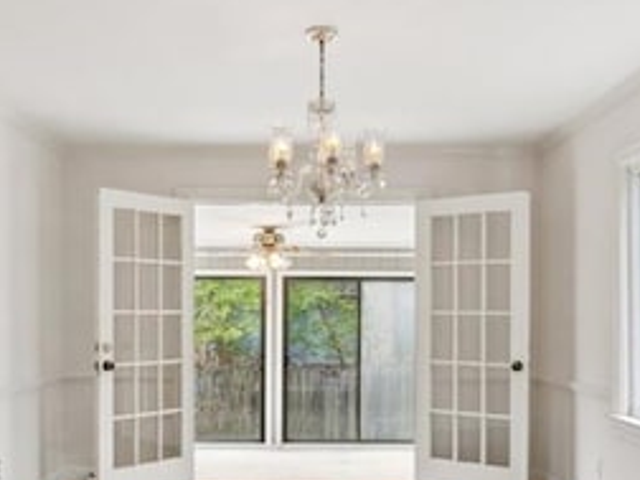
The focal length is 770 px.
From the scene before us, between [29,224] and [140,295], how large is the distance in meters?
0.81

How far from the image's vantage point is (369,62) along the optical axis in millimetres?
3590

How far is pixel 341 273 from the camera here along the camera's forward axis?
323 inches

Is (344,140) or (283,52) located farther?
(344,140)

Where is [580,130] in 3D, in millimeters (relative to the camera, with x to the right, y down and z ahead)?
(1541, -630, 4745)

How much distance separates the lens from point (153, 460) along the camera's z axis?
16.4 feet

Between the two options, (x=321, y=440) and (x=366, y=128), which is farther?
(x=321, y=440)

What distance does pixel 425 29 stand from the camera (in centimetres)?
320

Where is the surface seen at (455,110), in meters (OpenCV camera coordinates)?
(0.76, -0.71, 4.49)

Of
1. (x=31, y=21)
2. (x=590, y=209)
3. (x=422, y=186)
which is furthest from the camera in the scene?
(x=422, y=186)

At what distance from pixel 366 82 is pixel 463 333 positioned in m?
2.02

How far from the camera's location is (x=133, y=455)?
487 cm

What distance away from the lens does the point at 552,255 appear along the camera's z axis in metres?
5.14

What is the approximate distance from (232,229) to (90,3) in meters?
5.04

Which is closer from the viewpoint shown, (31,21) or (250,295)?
(31,21)

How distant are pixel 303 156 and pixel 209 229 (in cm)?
282

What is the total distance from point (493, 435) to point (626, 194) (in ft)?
5.86

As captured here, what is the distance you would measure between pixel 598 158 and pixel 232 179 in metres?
2.38

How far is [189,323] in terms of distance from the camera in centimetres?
525

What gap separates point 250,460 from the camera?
6573 mm

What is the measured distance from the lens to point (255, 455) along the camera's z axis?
6.91 meters

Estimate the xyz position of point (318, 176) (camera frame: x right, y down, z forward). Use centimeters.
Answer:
(-1, -28, 356)

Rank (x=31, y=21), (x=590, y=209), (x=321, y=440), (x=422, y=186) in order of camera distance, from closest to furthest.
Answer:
(x=31, y=21), (x=590, y=209), (x=422, y=186), (x=321, y=440)
